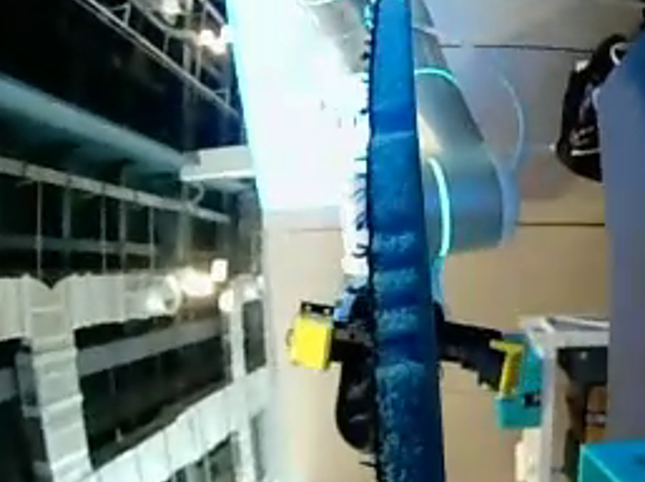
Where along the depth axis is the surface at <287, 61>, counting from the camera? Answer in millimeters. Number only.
1910
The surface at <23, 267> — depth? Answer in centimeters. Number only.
496.3
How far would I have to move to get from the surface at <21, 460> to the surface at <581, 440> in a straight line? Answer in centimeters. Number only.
505.3
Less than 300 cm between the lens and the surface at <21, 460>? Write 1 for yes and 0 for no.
0
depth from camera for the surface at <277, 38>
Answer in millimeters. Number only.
1869
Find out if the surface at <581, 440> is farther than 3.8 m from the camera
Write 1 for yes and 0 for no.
0
